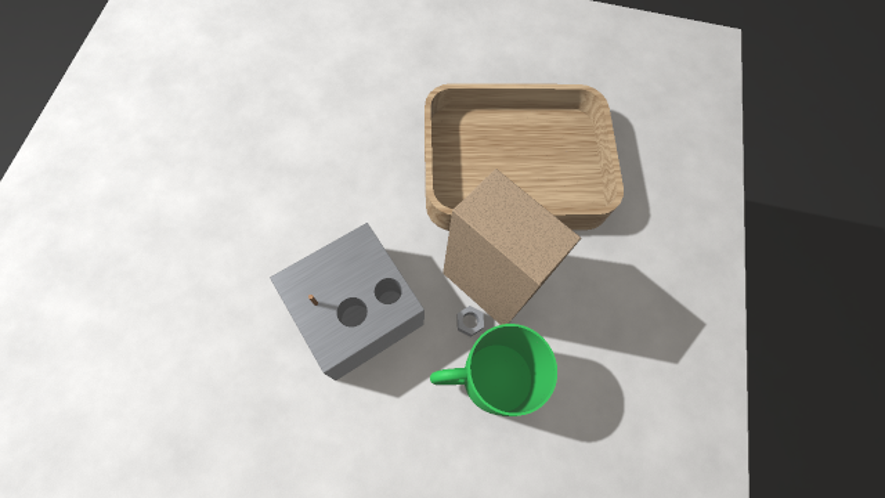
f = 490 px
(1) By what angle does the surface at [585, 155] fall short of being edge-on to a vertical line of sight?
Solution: 90 degrees
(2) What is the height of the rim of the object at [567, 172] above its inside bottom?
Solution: 1.4 inches
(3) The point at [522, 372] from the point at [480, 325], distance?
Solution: 2.4 inches
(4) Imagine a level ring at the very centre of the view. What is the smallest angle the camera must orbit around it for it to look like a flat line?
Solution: 69 degrees
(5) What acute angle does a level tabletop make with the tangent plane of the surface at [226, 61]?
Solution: 0 degrees
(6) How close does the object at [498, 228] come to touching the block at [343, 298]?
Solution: 1.8 inches
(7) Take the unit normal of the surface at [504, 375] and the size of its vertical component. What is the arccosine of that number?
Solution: 0 degrees
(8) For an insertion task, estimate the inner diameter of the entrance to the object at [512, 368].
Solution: 2.8 inches
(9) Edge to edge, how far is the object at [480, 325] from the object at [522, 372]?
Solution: 0.5 inches
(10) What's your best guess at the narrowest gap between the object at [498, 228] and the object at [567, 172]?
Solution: 0.5 inches
